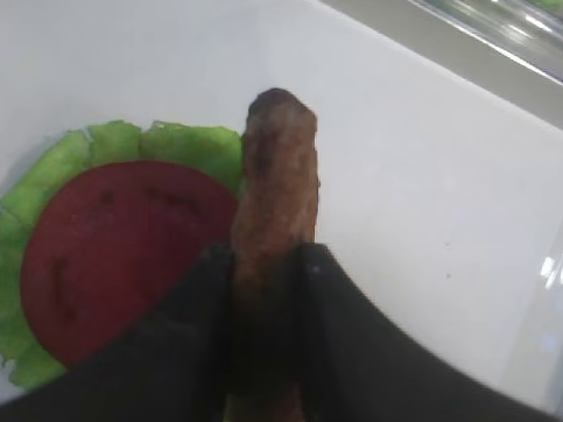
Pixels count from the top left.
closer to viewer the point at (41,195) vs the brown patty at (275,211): brown patty at (275,211)
